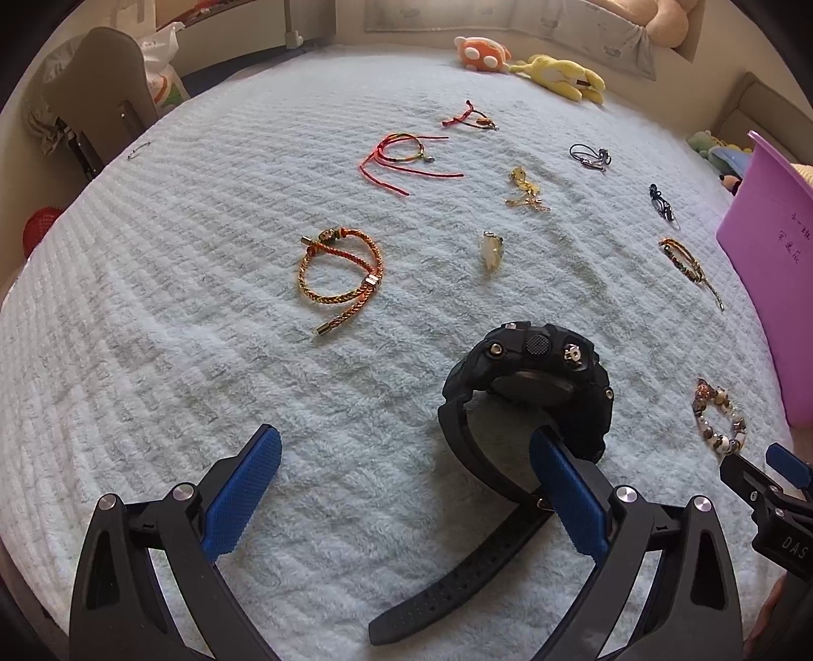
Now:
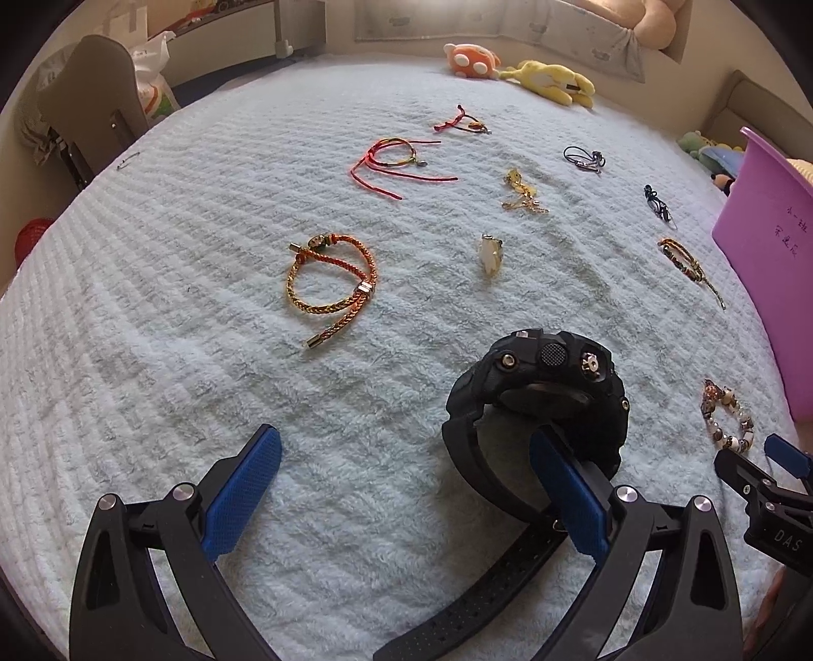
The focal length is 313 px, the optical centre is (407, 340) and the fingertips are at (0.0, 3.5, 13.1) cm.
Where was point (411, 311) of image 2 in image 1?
[415, 303]
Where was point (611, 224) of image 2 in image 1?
[612, 223]
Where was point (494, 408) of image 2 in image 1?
[488, 394]
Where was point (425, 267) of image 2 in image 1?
[429, 261]
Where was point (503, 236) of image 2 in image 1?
[505, 233]
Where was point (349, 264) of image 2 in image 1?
[357, 257]
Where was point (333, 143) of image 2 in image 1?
[343, 137]
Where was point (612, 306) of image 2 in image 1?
[608, 303]
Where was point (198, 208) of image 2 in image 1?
[211, 200]
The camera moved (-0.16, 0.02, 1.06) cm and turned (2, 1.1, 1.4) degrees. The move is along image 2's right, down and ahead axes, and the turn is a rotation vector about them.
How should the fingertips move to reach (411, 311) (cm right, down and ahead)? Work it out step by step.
Same point in image 1: (415, 303)
Lens distortion: small
Corrected for the turn = (415, 303) rotated by (-2, -1.1, -1.4) degrees = (408, 314)
Disparity in x = 408 - 411 = -3 px, too small to triangulate
Depth by eye ≈ 14.5 cm
Right of the camera = (x - centre x) * depth / focal length = (411 - 407) * 14.5 / 313 = 0.2 cm
Down from the camera = (y - centre y) * depth / focal length = (311 - 340) * 14.5 / 313 = -1.3 cm
From the fingertips = (right, down, depth) - fingertips = (0.2, -1.3, 14.5) - (0.0, 3.5, 13.1) = (0.2, -4.8, 1.4) cm
Between the fingers? no
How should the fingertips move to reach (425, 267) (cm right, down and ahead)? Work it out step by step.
Same point in image 1: (429, 261)
Lens distortion: small
Corrected for the turn = (429, 261) rotated by (-2, -1.1, -1.4) degrees = (421, 272)
Disparity in y = 272 - 267 = 5 px, too small to triangulate
Depth by eye ≈ 16.2 cm
Right of the camera = (x - centre x) * depth / focal length = (425 - 407) * 16.2 / 313 = 0.9 cm
Down from the camera = (y - centre y) * depth / focal length = (267 - 340) * 16.2 / 313 = -3.8 cm
From the fingertips = (right, down, depth) - fingertips = (0.9, -3.8, 16.2) - (0.0, 3.5, 13.1) = (0.9, -7.3, 3.1) cm
Between the fingers? no
